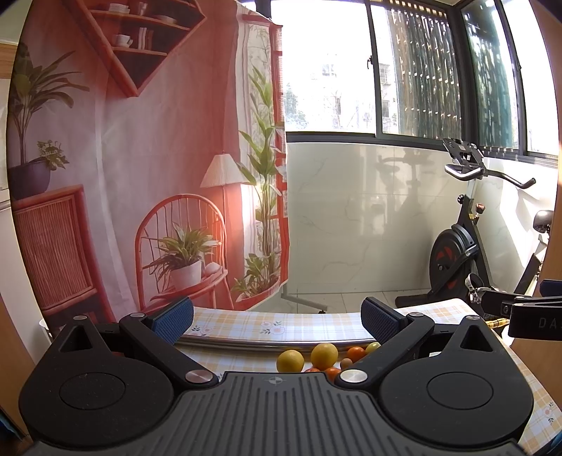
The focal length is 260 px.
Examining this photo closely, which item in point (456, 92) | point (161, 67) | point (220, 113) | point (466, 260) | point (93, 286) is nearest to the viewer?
point (93, 286)

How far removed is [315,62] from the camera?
1410 millimetres

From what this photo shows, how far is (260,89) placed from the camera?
3.553 ft

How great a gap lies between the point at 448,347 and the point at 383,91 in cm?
184.2

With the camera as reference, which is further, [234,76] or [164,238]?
[234,76]

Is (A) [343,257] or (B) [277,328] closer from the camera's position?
(B) [277,328]

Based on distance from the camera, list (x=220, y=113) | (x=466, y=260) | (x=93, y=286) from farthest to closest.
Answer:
1. (x=466, y=260)
2. (x=220, y=113)
3. (x=93, y=286)

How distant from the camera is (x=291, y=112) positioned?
1.540m

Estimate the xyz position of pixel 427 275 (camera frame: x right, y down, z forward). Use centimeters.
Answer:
(108.4, 27.5, 163.9)

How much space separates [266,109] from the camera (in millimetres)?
1141

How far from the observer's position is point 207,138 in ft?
2.887

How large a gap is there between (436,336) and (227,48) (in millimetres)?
1147

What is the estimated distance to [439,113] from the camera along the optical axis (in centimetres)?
148.8

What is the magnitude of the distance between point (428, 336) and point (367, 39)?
6.322 feet

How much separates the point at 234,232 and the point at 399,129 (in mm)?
1326

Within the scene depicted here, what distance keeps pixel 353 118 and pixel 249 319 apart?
4.611 feet

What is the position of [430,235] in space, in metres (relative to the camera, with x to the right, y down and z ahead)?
(1.053, -0.013, 1.568)

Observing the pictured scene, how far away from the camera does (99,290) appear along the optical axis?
612 mm

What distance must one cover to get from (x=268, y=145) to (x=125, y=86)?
74.5cm

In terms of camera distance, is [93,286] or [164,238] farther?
[164,238]

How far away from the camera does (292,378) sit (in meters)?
0.060

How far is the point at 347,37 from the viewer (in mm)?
1325

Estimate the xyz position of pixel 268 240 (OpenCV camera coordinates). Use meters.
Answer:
(-0.036, 0.017, 1.314)
